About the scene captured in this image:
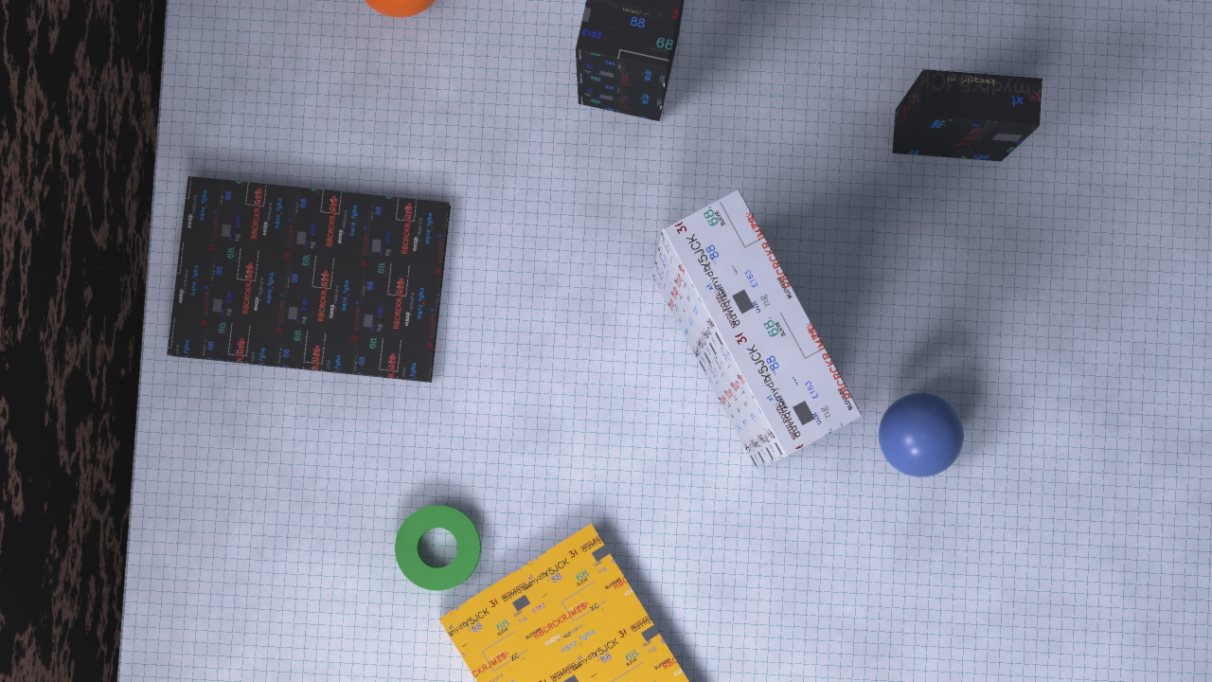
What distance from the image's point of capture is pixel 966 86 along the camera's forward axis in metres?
1.709

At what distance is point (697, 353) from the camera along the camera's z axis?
1824mm

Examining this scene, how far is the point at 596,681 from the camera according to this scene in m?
1.814

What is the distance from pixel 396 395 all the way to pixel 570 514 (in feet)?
0.557

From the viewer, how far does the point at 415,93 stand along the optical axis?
1874mm

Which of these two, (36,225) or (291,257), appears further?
(36,225)

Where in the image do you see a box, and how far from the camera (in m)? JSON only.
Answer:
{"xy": [750, 331], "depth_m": 1.561}

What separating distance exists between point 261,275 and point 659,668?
0.445 meters

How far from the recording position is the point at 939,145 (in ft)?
5.965

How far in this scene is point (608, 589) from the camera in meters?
1.820

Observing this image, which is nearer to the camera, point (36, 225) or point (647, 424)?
point (647, 424)

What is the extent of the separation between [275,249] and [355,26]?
0.196 m

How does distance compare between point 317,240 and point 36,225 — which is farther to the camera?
point 36,225

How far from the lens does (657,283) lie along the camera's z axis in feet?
6.056

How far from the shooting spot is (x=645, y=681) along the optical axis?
71.41 inches

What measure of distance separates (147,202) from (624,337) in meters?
0.917

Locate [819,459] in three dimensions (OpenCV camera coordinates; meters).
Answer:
(0.171, 0.095, 1.850)

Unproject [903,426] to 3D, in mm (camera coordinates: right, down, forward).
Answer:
(231, 67, 1791)
